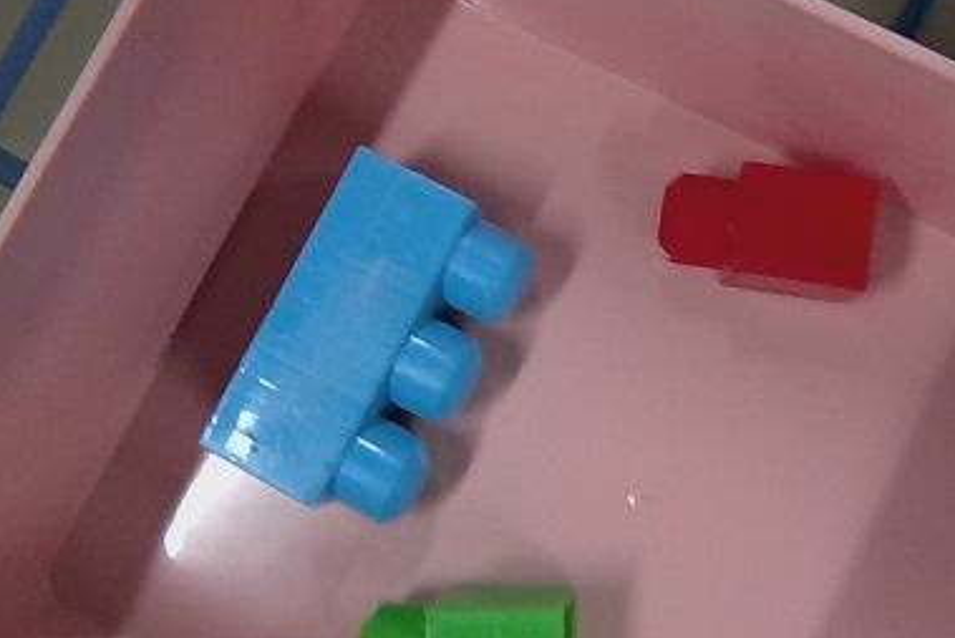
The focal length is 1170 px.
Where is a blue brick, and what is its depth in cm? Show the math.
Position in the image: (351, 346)
Opposite edges: (294, 494), (453, 193)
Size in the image = √((453 - 294)² + (494 - 193)²) = 340 px
True size ≈ 9.7 cm
Depth = focal length · true size / size in the image = 1170 · 9.7 / 340 = 33.4 cm
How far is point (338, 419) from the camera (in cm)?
33.4
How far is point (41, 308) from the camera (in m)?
0.31
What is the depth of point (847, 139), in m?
0.33
